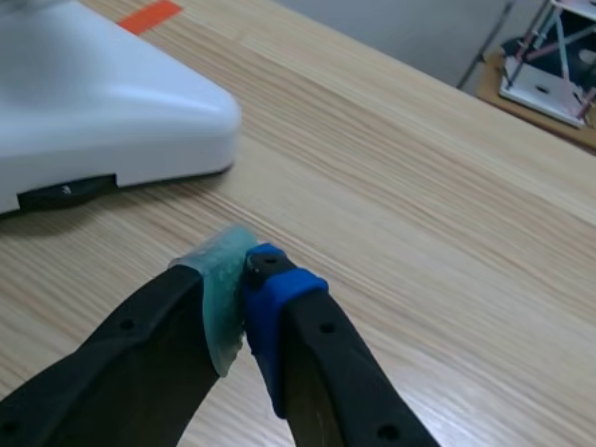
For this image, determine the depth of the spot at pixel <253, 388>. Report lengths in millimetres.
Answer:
~210 mm
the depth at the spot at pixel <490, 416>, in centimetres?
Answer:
~22.3 cm
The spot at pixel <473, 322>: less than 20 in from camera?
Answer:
yes
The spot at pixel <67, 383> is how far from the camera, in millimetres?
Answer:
~73 mm
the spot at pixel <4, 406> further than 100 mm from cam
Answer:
no
